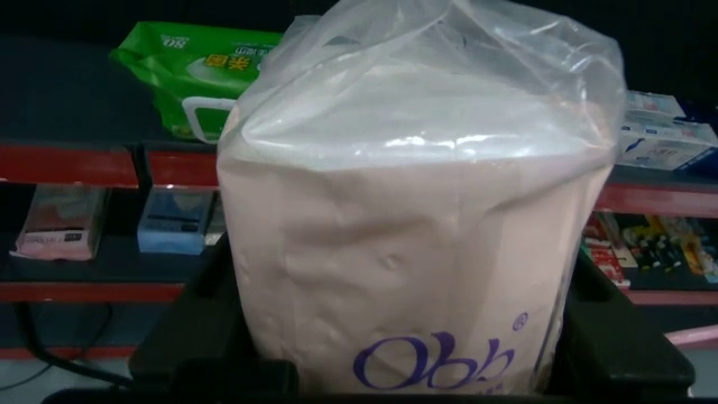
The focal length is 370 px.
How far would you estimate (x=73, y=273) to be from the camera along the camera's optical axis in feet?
2.208

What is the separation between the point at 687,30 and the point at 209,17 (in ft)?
2.388

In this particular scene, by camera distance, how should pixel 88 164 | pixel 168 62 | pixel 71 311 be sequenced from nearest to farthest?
pixel 168 62 → pixel 88 164 → pixel 71 311

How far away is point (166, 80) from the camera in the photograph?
0.268 m

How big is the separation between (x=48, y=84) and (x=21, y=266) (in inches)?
18.85

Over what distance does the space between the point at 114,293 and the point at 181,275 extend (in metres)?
0.129

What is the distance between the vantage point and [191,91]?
27.2cm

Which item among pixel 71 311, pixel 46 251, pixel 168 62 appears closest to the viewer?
pixel 168 62

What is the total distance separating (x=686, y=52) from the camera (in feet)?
1.974

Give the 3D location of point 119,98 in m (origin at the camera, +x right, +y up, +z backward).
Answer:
(-0.243, 0.107, -0.372)

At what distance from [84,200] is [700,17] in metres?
1.116

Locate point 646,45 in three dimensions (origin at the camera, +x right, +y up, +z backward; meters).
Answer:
(0.460, 0.251, -0.578)

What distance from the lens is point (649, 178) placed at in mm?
441

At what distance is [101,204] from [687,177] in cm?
94.9

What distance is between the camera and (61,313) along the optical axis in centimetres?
85.7

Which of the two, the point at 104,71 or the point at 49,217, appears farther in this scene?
the point at 49,217

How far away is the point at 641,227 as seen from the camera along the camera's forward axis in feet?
3.054

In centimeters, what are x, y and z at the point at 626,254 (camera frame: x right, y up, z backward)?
(65.3, -12.4, -88.4)

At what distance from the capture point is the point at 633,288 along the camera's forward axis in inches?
33.28

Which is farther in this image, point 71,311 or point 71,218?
point 71,311

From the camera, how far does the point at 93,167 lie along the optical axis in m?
0.351

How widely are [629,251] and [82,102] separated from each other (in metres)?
1.097

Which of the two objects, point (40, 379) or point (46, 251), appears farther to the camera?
point (40, 379)
